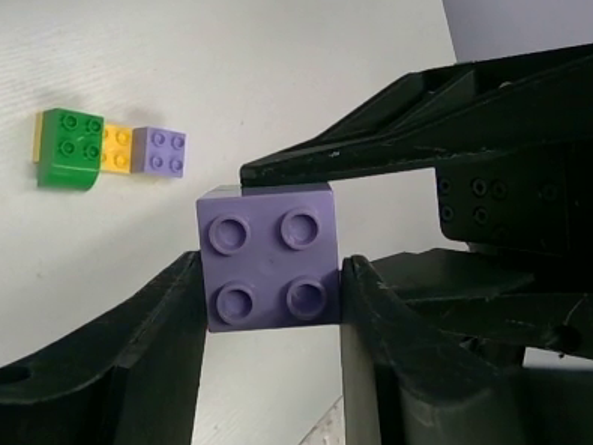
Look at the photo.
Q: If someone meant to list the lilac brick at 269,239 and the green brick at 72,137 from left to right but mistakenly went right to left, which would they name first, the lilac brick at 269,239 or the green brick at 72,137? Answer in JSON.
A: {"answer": "the lilac brick"}
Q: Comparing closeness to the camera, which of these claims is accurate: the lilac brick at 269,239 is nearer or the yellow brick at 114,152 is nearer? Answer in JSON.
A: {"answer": "the lilac brick is nearer"}
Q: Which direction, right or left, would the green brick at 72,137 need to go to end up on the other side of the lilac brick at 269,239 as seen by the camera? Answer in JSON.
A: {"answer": "right"}
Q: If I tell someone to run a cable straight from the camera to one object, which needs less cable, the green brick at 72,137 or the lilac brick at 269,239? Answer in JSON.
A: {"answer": "the lilac brick"}
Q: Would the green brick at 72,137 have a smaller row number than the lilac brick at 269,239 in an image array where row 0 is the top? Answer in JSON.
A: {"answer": "yes"}
